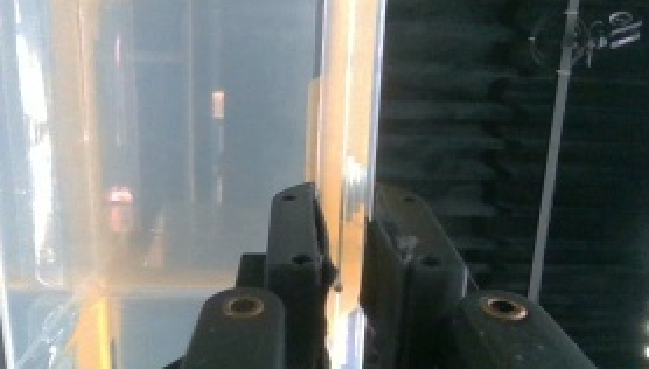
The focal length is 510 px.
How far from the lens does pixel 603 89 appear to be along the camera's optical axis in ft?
7.233

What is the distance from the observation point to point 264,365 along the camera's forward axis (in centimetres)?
6.0

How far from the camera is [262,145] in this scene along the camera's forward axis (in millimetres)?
188

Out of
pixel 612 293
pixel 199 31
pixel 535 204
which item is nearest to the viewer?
pixel 199 31

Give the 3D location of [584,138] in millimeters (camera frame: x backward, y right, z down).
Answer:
(-2226, 1099, -192)

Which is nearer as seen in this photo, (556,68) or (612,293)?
(556,68)

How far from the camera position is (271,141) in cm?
18.8

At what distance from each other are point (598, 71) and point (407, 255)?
2.431 m

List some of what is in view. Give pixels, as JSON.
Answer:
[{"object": "clear plastic drawer", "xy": [150, 141]}]

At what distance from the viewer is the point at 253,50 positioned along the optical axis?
0.180 m

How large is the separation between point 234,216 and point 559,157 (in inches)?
89.34

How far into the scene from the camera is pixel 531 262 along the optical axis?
2280 mm

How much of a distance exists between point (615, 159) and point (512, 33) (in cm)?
74.9

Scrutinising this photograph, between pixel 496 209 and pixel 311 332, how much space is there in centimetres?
222.8

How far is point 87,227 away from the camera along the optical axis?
0.606 ft

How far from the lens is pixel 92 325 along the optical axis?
18.7 cm

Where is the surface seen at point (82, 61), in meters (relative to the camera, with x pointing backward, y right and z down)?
(-0.175, -0.086, -0.043)

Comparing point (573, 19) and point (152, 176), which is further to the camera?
point (573, 19)
